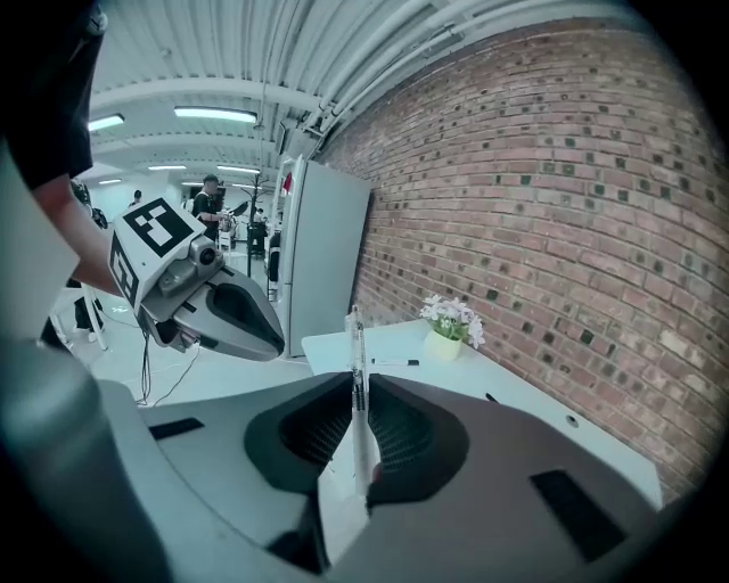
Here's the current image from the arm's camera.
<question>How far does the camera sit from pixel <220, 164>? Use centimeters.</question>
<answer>345 centimeters</answer>
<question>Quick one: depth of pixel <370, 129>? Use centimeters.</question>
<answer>135 centimeters</answer>
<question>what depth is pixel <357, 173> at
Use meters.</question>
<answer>1.57 meters</answer>
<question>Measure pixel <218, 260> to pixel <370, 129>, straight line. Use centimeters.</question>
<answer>198 centimeters</answer>
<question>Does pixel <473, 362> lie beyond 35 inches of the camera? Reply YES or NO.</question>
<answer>NO</answer>
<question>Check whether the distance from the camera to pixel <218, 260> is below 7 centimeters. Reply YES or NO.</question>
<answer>NO</answer>
